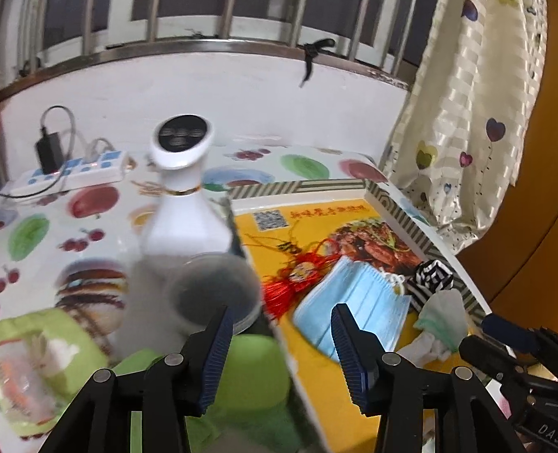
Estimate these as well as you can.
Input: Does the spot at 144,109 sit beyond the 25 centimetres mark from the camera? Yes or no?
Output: Yes.
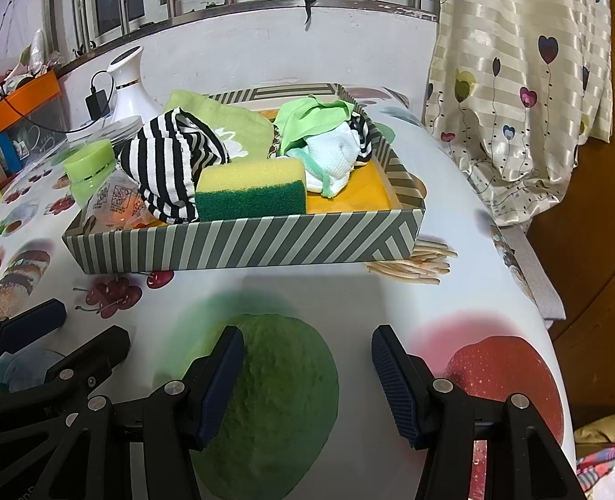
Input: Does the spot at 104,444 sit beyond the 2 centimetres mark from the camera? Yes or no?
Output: Yes.
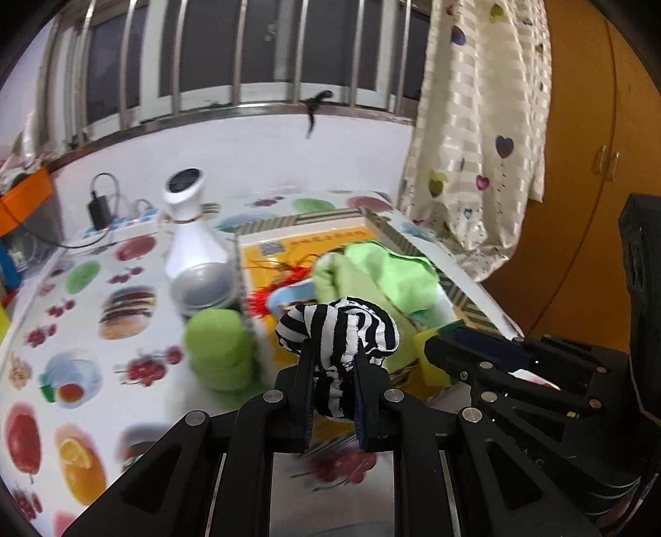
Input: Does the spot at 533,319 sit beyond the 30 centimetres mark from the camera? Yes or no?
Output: Yes.
